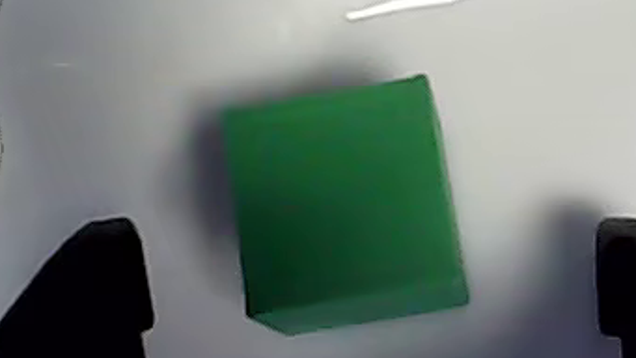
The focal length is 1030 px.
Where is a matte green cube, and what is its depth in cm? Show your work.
Pixel: (347, 234)
Edges: (237, 226), (449, 189)
Apparent span = √((449 - 237)² + (226 - 189)²) = 215 px
Actual span ≈ 2.3 cm
Distance = focal length × actual span / apparent span = 1030 × 2.3 / 215 = 11.0 cm
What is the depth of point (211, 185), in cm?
11.8
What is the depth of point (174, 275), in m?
0.114
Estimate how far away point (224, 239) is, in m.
0.116
